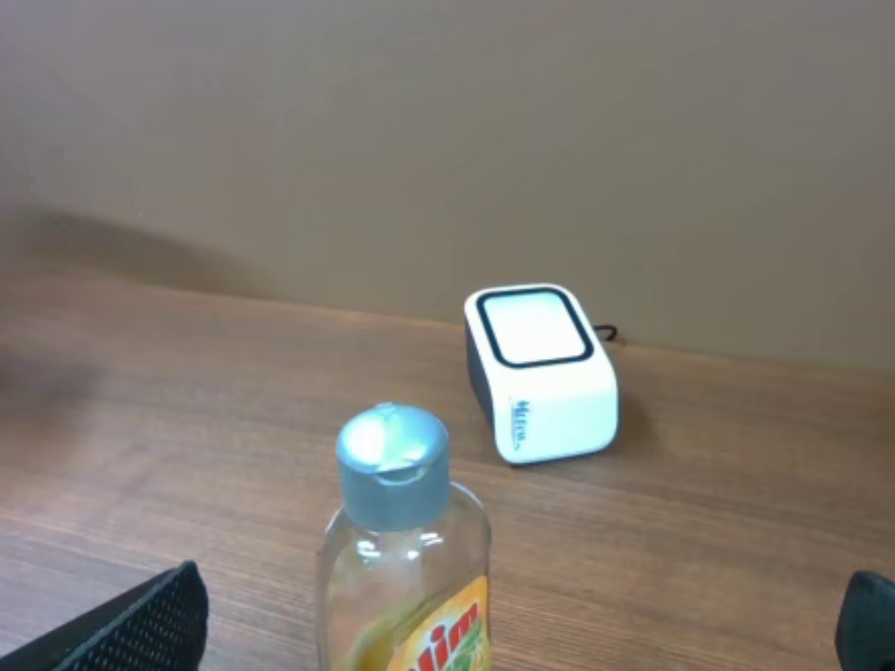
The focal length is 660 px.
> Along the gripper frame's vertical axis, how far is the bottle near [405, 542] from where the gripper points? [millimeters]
Down: 50 mm.
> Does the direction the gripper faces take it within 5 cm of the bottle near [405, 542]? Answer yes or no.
No.
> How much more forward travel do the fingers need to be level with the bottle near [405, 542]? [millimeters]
73 mm.
